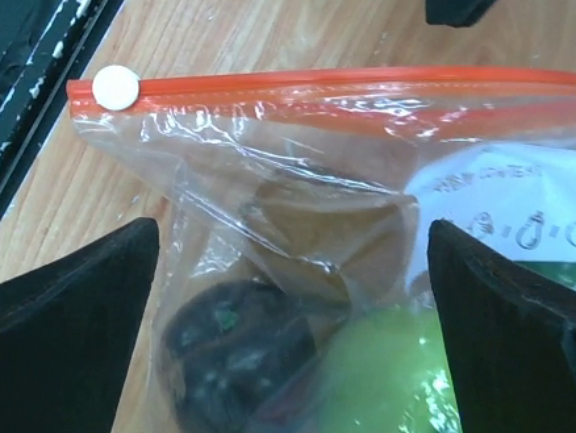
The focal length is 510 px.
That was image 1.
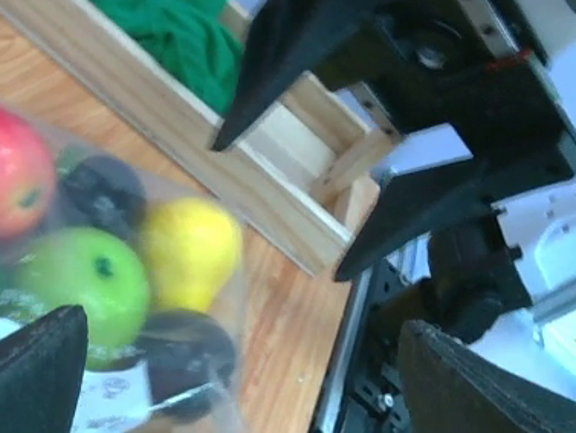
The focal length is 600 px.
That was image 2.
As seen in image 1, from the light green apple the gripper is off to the left.
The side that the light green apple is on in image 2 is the left.
